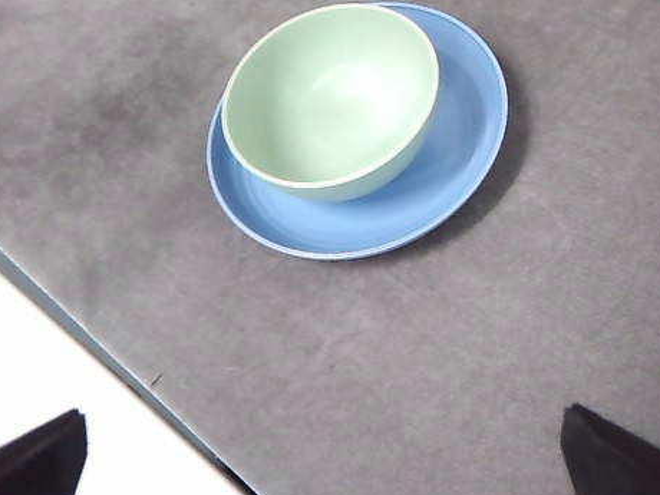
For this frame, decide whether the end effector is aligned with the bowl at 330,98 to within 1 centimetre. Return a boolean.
false
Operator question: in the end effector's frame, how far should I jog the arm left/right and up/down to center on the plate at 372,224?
right: 30 millimetres / down: 46 millimetres
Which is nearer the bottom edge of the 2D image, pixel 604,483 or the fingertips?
pixel 604,483
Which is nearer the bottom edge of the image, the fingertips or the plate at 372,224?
the fingertips
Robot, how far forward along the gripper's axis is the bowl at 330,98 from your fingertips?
approximately 356 millimetres
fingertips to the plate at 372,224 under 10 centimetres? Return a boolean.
false
